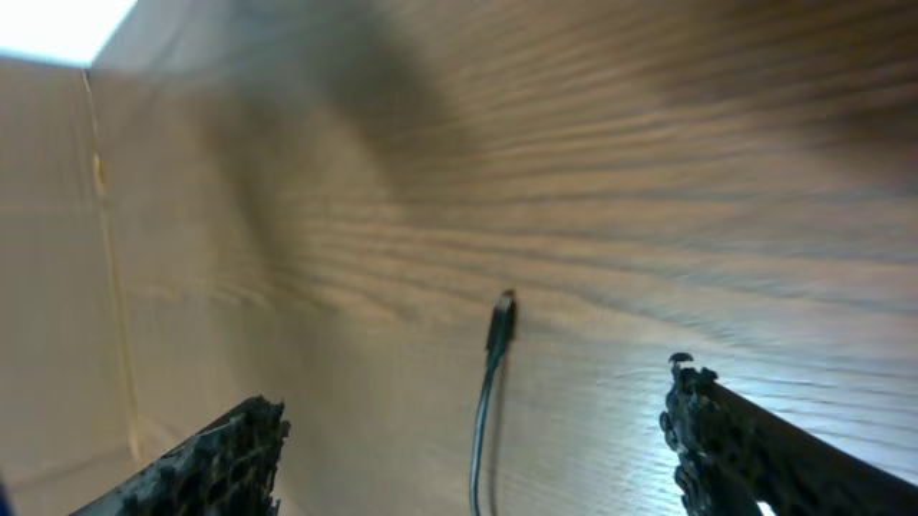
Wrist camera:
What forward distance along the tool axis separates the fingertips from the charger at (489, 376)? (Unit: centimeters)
12.0 cm.
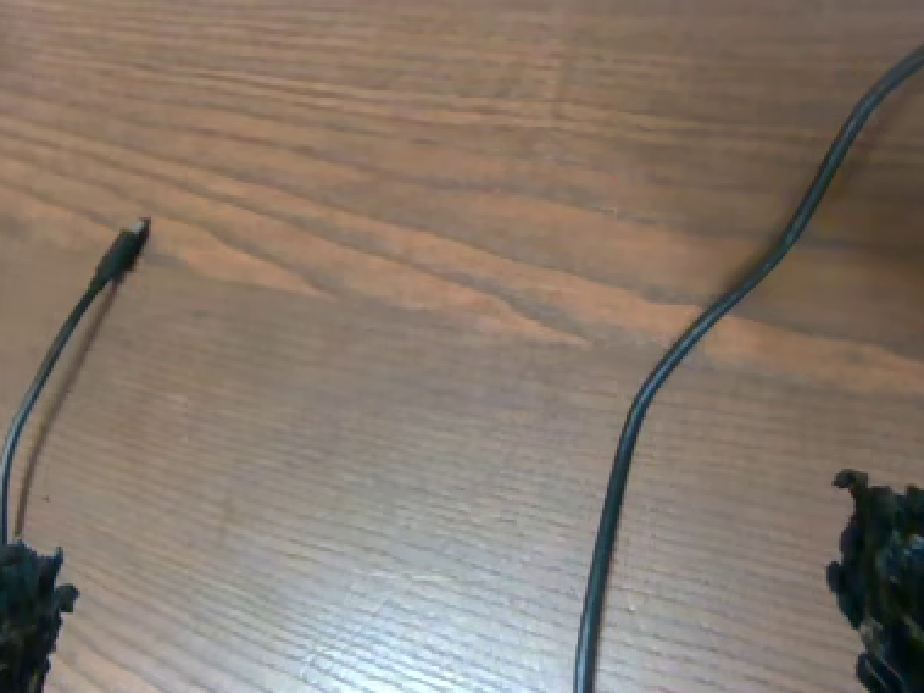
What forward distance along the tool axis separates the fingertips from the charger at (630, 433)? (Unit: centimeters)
15.1 cm.
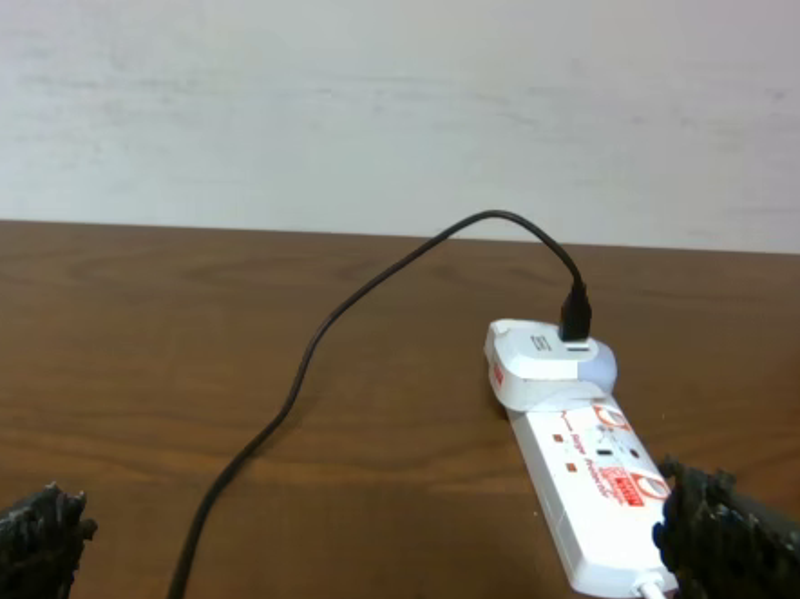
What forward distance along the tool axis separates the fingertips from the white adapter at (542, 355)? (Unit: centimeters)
22.0 cm.
